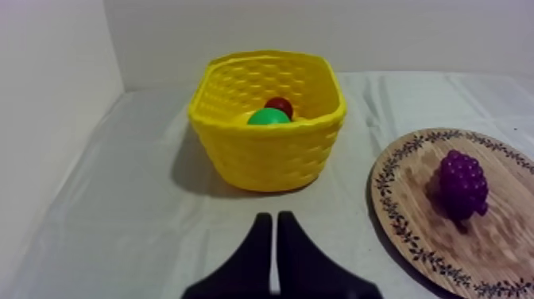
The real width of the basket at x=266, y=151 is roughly 18.2 centimeters.
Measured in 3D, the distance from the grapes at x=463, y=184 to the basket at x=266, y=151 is 23.6 centimeters.
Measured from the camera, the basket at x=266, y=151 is 35.4 centimeters away.
